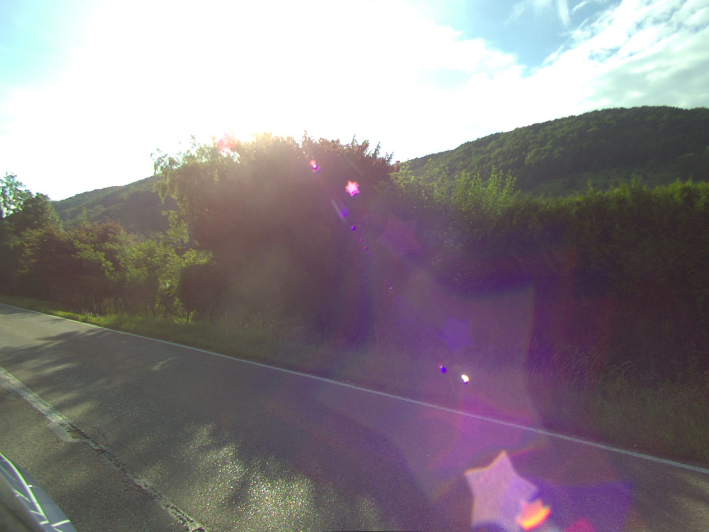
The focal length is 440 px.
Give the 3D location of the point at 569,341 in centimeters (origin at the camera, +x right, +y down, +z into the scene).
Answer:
(432, 147, 867)

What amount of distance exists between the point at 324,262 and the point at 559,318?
21.6 ft

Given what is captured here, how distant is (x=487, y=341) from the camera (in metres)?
9.95

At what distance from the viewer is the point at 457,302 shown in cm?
1008

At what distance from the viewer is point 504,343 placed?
31.4 feet

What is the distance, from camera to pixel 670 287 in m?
7.40

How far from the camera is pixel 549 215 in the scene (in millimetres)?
8674

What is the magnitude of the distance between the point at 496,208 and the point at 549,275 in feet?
6.08

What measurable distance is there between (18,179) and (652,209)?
214 ft

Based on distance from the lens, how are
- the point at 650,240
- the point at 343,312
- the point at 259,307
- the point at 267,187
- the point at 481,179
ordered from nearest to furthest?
1. the point at 650,240
2. the point at 481,179
3. the point at 343,312
4. the point at 267,187
5. the point at 259,307

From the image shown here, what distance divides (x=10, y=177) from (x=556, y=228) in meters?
62.9

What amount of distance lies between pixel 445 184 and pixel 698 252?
18.1ft

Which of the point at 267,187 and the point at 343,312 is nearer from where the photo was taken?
the point at 343,312

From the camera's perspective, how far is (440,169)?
10.4 meters

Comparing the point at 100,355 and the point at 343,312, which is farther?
the point at 343,312

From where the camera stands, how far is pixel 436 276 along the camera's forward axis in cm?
1069

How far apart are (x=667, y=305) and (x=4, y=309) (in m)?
24.8

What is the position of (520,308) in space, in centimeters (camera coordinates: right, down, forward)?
(358, 88, 933)

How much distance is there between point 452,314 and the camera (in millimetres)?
10459

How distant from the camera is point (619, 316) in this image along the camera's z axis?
8.09 meters

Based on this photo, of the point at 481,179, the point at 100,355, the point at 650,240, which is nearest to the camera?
the point at 650,240

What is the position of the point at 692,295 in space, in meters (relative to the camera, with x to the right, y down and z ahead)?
(5.89, 0.49, 7.42)
